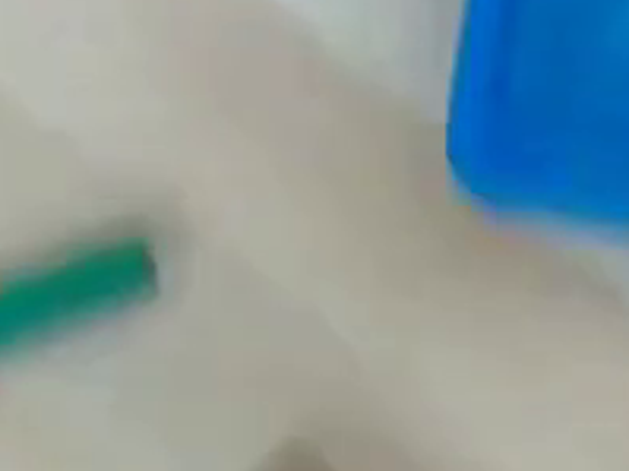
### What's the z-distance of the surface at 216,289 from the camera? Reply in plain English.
From the lens, the surface at 216,289 is about 8.0 inches away.

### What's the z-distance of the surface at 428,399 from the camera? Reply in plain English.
From the lens, the surface at 428,399 is about 8.1 inches away.

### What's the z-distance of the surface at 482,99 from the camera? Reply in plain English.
From the lens, the surface at 482,99 is about 5.6 inches away.

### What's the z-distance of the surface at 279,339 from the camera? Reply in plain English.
From the lens, the surface at 279,339 is about 8.1 inches away.

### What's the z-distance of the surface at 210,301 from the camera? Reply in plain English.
From the lens, the surface at 210,301 is about 8.1 inches away.

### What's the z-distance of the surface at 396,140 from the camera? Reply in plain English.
From the lens, the surface at 396,140 is about 7.8 inches away.

